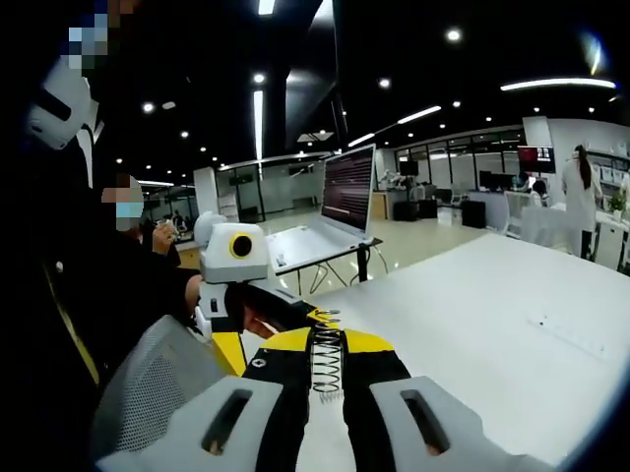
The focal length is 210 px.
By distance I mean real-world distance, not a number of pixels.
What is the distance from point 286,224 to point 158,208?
3938 mm

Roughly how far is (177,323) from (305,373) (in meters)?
0.299

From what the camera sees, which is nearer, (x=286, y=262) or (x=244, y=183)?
(x=286, y=262)

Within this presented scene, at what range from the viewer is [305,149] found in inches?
212.85

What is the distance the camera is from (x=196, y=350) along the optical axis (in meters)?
0.258

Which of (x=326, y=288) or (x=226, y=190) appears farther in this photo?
(x=226, y=190)

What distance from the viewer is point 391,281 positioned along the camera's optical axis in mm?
604

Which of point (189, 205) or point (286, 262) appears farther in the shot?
point (189, 205)

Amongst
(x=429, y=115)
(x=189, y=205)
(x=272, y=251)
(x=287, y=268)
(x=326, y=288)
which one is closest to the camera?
(x=287, y=268)

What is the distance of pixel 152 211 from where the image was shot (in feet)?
14.762

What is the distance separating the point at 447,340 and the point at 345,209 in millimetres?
459

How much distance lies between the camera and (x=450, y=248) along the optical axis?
9.305 feet

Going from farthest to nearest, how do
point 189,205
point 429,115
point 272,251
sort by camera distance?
point 189,205, point 429,115, point 272,251

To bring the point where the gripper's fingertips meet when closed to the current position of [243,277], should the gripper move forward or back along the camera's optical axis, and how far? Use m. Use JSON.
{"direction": "forward", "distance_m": 0.093}

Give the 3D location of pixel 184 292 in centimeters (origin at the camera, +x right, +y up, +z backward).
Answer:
(-20.1, -7.6, -24.6)

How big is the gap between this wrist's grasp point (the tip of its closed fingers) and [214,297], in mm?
123

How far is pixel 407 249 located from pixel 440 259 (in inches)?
100.31

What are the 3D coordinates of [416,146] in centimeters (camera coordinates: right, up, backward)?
(278.7, 281.9, -535.1)

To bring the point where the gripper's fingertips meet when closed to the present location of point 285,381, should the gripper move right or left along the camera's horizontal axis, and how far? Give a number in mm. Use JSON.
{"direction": "left", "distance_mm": 18}

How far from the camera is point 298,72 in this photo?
1.788ft

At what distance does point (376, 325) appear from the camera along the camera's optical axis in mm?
419

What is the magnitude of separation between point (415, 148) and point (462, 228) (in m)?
2.992

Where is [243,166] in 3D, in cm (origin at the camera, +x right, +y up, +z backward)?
(-223.3, 204.5, -525.4)

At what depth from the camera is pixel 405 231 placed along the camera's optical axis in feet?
13.367

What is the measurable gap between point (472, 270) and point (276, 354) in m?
0.697

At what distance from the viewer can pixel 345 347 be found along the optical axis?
0.092 metres

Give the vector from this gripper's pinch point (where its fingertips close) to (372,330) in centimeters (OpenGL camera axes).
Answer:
(9.9, -13.1, -27.9)
